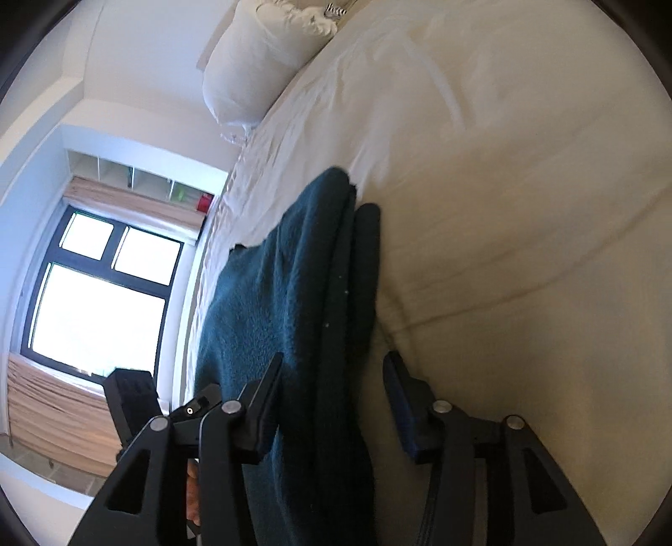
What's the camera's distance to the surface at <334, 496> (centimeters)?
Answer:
9.1 centimeters or so.
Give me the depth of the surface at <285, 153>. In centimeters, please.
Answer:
It's roughly 43.2 centimeters from the lens.
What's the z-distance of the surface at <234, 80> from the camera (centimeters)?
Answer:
Estimated at 82.4 centimeters.
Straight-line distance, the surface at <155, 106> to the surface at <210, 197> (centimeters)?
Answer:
Straight line: 119.7 centimeters.
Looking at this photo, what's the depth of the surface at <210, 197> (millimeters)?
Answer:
2333 millimeters.
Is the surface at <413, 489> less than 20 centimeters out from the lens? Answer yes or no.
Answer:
Yes
